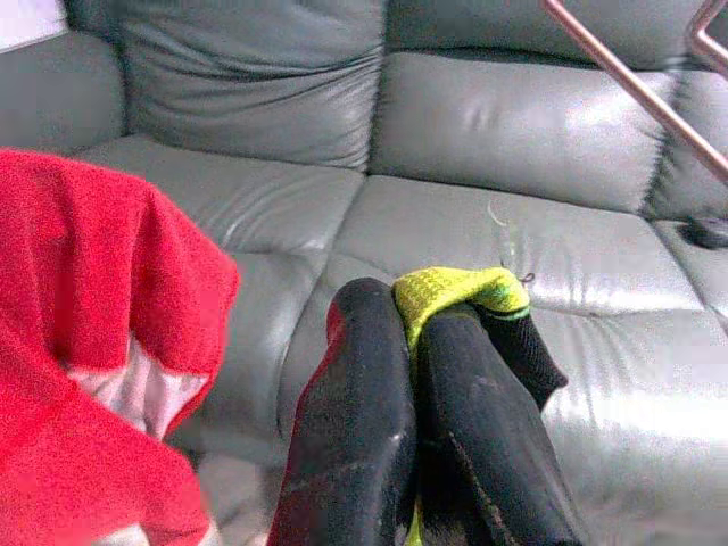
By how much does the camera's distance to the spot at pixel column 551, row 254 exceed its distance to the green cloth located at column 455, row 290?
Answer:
0.636 m
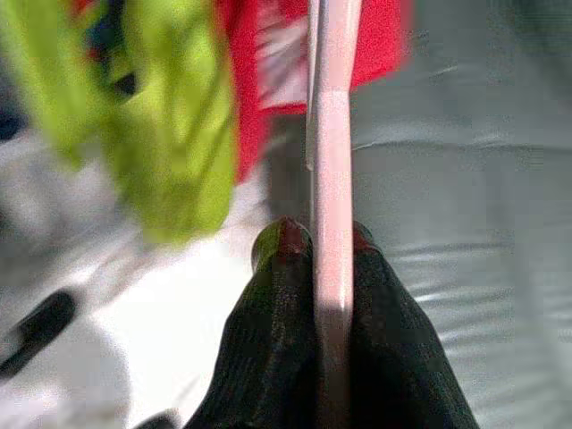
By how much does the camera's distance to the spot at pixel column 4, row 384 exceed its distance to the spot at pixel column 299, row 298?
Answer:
0.564 m
